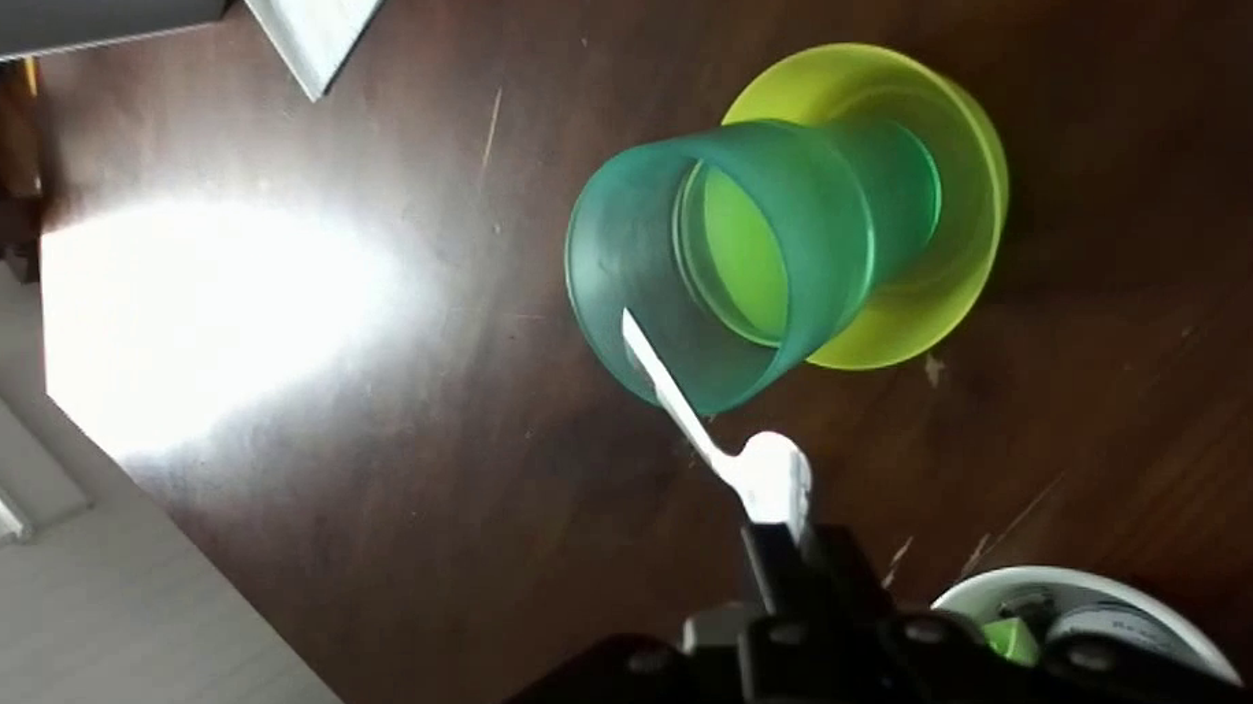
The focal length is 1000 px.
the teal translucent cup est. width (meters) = 0.080
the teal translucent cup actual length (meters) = 0.137
